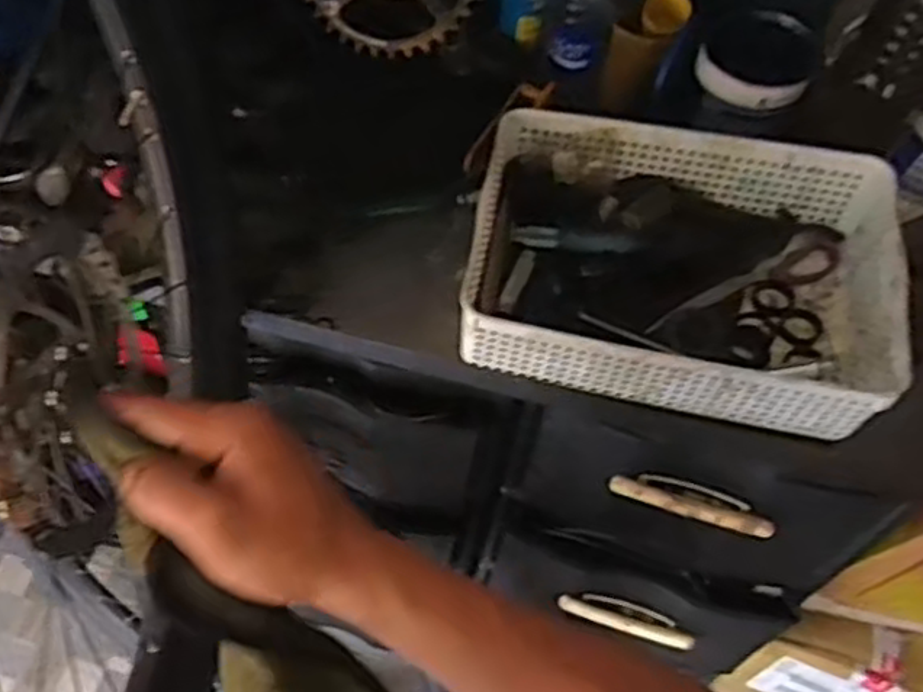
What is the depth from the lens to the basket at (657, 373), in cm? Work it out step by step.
Opposite edges: (471, 237), (908, 309)
Real size parallel to the image plane ≈ 37.6 cm
Size in pixels = sqrt((908 - 471)^2 + (309 - 237)^2) = 443 px
Focal length ≈ 920 px
Depth = focal length * real size / size in pixels = 920 * 37.6 / 443 = 78.1 cm
